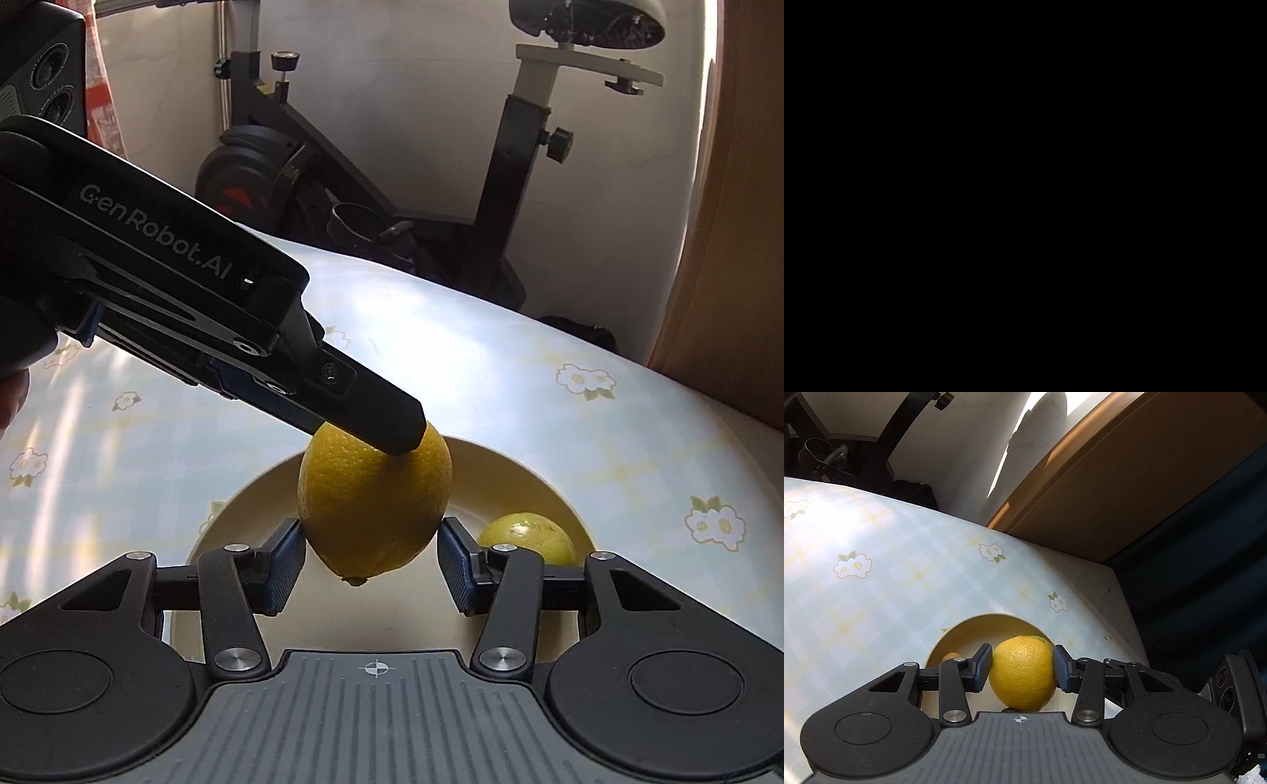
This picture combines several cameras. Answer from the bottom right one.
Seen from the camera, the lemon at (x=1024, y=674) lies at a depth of 0.14 meters.
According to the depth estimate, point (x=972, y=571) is 0.30 meters from the camera.
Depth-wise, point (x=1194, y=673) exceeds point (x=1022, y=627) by 0.18 meters.
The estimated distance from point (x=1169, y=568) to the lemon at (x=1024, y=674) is 0.55 meters.
